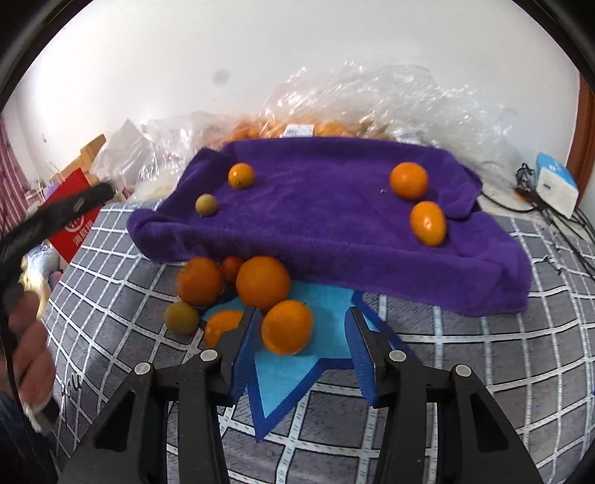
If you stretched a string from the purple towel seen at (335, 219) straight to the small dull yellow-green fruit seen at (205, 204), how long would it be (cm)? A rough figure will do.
Roughly 14cm
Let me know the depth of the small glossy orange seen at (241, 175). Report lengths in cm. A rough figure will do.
Roughly 26cm
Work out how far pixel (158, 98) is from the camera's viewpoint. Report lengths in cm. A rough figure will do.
Roughly 43cm
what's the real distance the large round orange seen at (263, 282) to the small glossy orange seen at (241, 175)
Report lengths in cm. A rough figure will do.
Roughly 16cm
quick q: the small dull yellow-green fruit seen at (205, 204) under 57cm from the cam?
Yes
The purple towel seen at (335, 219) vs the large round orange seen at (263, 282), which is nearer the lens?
The large round orange
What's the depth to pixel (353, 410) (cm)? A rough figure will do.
Roughly 11cm
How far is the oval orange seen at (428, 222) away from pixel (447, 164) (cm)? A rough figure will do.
Roughly 13cm
